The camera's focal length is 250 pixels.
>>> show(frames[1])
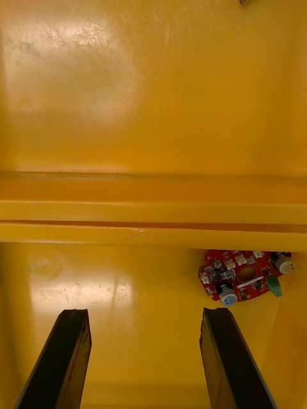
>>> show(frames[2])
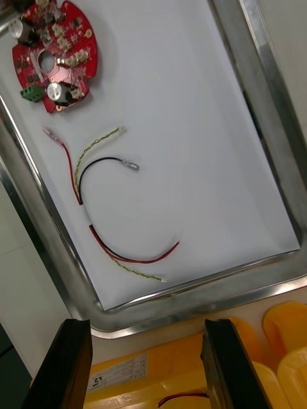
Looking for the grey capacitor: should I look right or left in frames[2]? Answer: left
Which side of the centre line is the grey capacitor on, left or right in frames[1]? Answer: right
